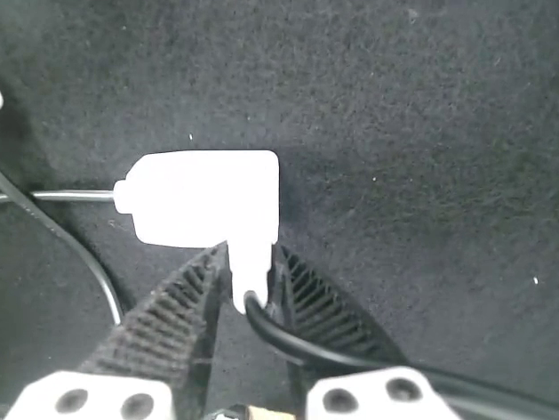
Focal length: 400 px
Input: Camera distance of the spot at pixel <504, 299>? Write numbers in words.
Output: six inches
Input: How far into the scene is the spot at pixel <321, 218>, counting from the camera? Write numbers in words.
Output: six inches
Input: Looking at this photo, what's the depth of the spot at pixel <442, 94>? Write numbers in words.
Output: five inches
